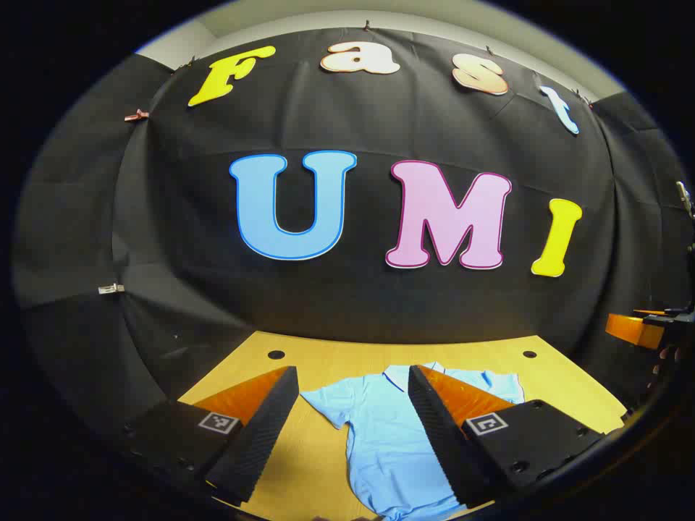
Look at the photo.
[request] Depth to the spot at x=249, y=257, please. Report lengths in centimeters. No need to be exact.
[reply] The camera is 62cm from the spot at x=249, y=257.
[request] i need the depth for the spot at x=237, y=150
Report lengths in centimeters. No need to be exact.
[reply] Estimated at 53cm.
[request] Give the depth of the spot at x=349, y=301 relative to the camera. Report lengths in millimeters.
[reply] About 653mm from the camera.
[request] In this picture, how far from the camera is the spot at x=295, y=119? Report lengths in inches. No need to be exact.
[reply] Its depth is about 20in.
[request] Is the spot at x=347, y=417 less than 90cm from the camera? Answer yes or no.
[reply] yes
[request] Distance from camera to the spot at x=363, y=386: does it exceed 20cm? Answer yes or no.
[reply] yes
